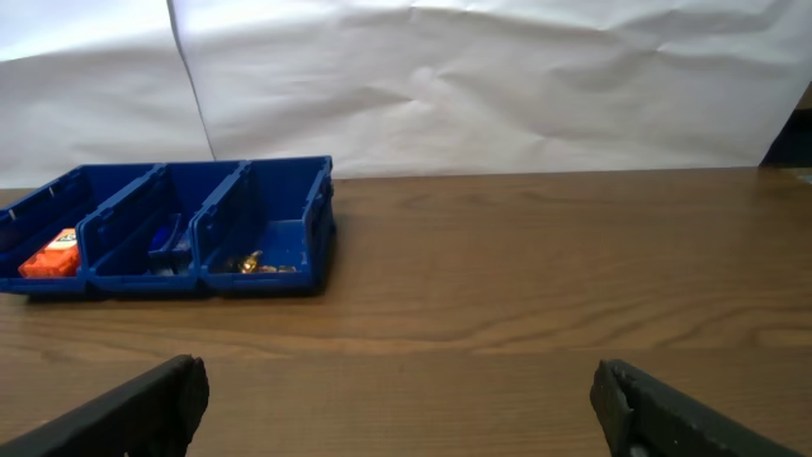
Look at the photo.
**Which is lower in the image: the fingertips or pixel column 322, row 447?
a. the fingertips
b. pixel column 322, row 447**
b.

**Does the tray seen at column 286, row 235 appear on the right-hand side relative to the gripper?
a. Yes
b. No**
b.

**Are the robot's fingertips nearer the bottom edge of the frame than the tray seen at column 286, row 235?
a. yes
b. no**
a.

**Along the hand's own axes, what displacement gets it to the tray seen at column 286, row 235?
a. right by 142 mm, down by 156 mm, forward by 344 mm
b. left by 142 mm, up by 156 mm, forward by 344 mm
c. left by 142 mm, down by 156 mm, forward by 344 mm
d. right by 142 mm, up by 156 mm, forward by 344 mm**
c.

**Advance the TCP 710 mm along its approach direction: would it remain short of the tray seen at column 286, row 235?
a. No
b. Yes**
a.

